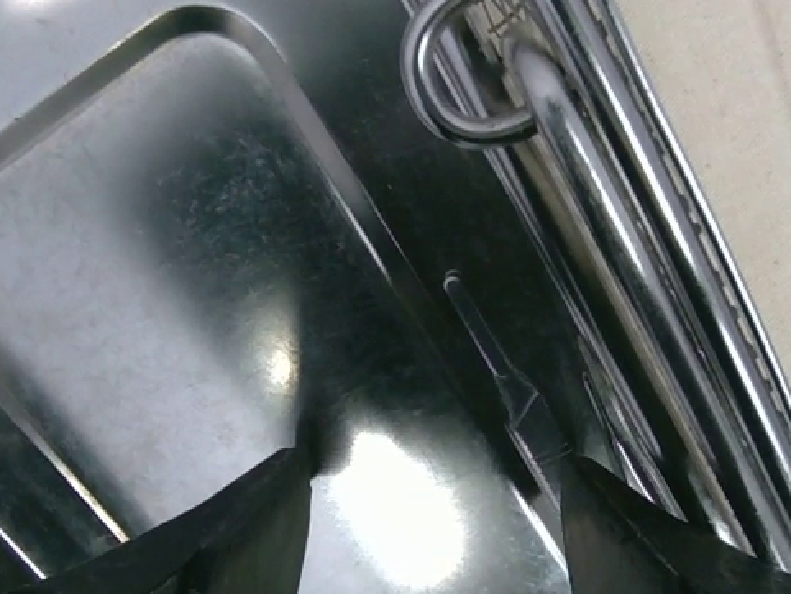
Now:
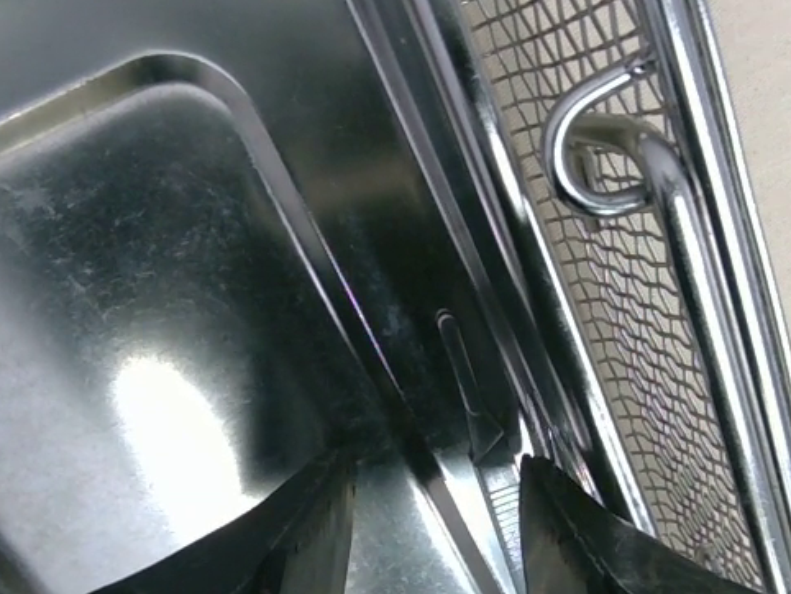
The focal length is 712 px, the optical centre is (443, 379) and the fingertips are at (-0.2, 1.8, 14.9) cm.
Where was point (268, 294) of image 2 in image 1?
[309, 243]
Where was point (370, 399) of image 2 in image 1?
[422, 346]
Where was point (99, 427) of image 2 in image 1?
[167, 382]
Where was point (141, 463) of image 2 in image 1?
[208, 416]
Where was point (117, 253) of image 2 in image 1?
[163, 212]
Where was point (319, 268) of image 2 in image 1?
[358, 212]
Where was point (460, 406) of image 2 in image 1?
[486, 367]
